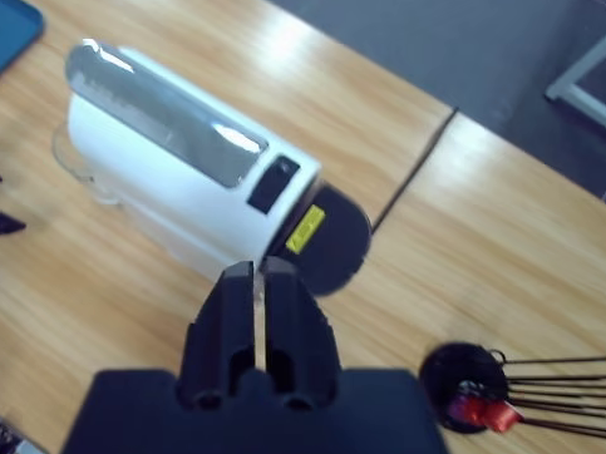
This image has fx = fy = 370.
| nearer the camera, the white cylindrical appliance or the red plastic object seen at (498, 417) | The white cylindrical appliance |
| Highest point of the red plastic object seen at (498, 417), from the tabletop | 10.9 cm |
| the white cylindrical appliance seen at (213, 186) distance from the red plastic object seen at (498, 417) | 34.4 cm |
